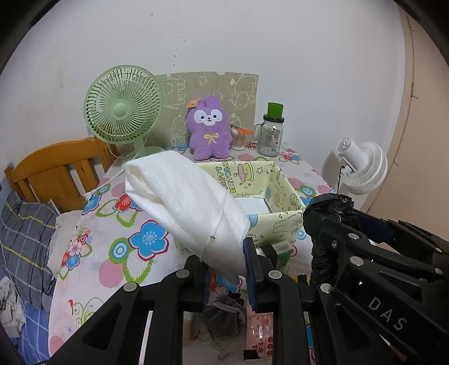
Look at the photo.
Would the centre of the photo get closer to the green desk fan if the green desk fan were nudged slightly rightward? yes
If someone pokes the right side of the green desk fan from the camera's perspective, does it slide farther or closer with respect to the purple plush toy? farther
Suppose someone insists the green desk fan is not farther from the camera than the purple plush toy. Are they right or wrong? right
In a depth visualization where nearer surfaces are drawn brighter, which would appear brighter, the purple plush toy or the green desk fan? the green desk fan
